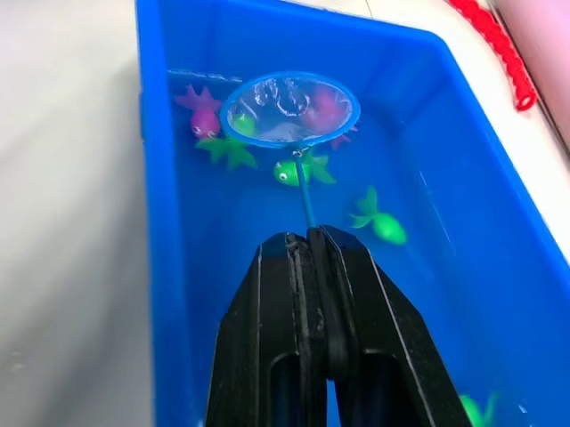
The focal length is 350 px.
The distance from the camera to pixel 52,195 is 7 inches.
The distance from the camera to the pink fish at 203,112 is 8 inches.
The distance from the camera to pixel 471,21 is 18 inches.
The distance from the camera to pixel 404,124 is 10 inches.
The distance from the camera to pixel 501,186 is 8 inches.
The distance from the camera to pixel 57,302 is 6 inches.
